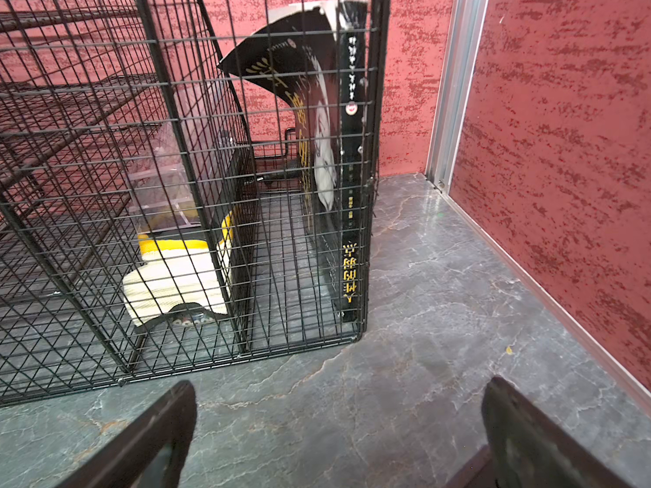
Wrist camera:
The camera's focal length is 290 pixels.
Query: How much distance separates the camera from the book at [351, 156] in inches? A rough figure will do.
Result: About 7 inches.
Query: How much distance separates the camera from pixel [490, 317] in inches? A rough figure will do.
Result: About 10 inches.
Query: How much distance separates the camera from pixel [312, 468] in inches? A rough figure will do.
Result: About 7 inches.
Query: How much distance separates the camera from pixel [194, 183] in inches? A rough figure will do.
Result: About 7 inches.
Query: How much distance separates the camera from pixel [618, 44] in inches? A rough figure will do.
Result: About 9 inches.
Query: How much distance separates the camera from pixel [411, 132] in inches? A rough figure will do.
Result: About 18 inches.
